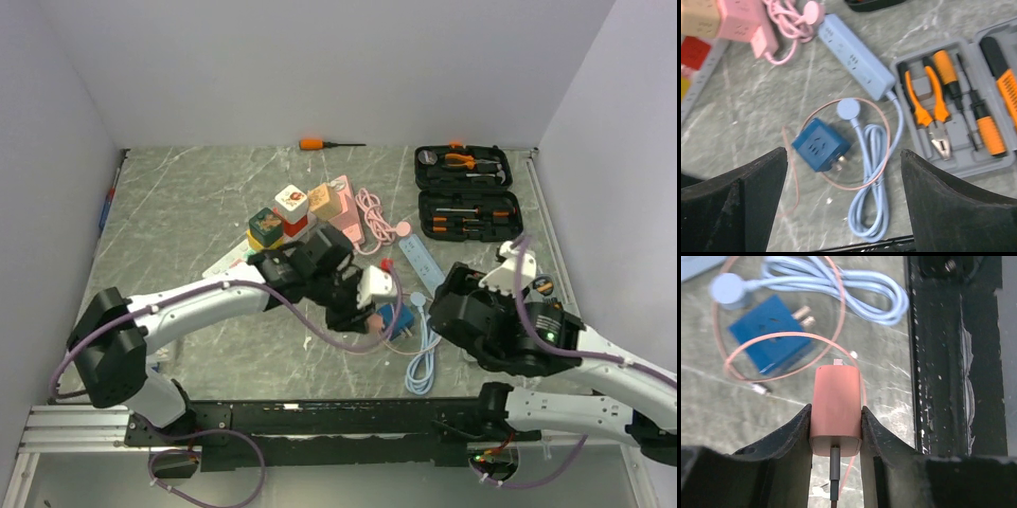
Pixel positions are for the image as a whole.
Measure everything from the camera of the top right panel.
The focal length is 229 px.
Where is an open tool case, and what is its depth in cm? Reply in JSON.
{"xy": [988, 95], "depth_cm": 32.3}
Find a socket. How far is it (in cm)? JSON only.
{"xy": [821, 144], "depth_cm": 33.4}
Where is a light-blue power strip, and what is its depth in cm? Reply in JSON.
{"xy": [856, 55], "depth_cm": 35.7}
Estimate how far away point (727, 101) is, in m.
0.46
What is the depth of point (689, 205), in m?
0.06
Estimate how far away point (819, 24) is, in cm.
39.7
